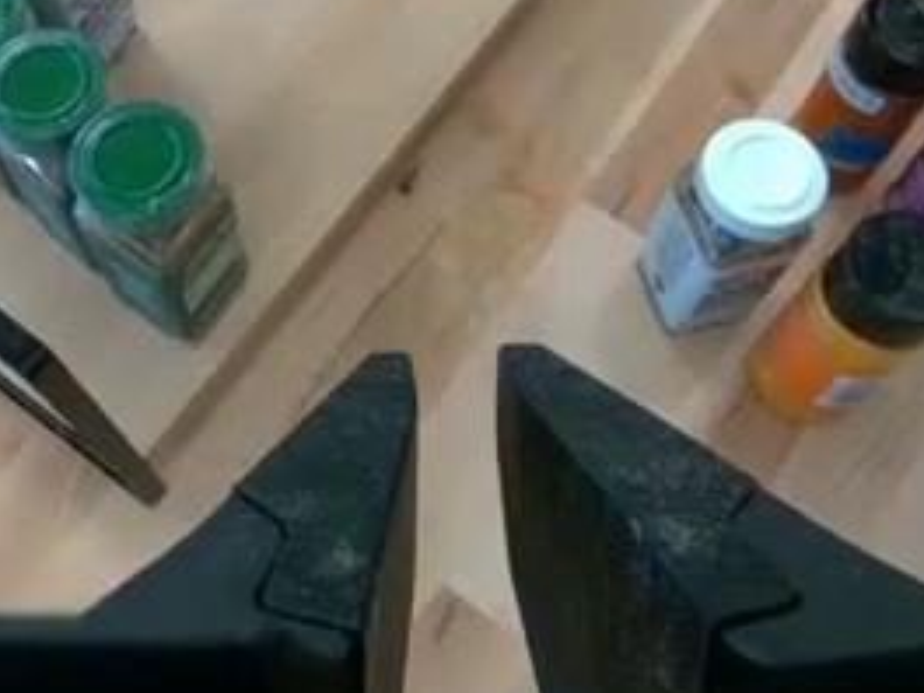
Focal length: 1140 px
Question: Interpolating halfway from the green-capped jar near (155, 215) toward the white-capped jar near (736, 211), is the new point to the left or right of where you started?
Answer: Right

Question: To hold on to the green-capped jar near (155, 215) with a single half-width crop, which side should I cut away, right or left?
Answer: Right

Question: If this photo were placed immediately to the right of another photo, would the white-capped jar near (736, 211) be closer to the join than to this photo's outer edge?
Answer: No

